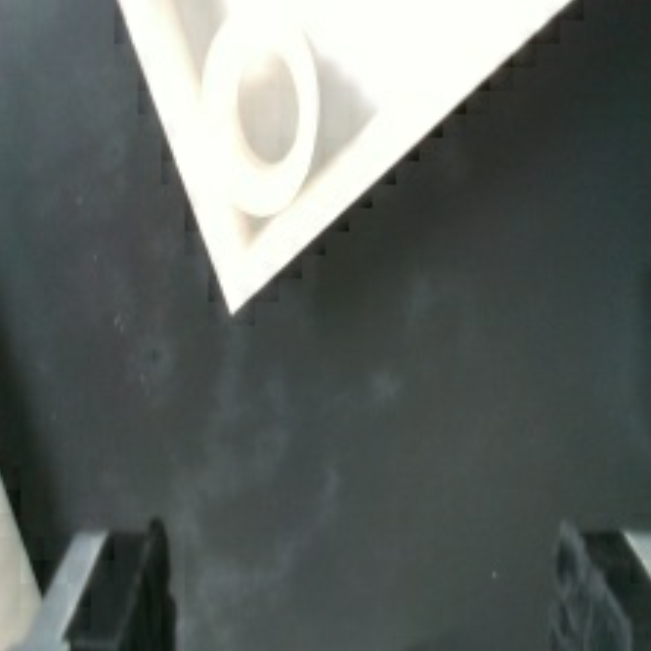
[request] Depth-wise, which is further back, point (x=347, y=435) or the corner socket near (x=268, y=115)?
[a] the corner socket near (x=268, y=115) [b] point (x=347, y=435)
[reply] [b] point (x=347, y=435)
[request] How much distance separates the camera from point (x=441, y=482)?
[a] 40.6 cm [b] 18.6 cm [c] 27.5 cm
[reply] [b] 18.6 cm
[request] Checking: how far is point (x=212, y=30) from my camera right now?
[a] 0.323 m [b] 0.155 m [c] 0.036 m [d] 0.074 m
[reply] [b] 0.155 m
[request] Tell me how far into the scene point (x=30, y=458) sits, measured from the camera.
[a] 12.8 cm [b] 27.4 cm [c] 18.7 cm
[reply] [c] 18.7 cm
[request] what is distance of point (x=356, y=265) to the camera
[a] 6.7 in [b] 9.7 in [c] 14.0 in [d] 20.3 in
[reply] [a] 6.7 in
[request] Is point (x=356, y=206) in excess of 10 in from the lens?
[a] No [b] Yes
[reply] [a] No
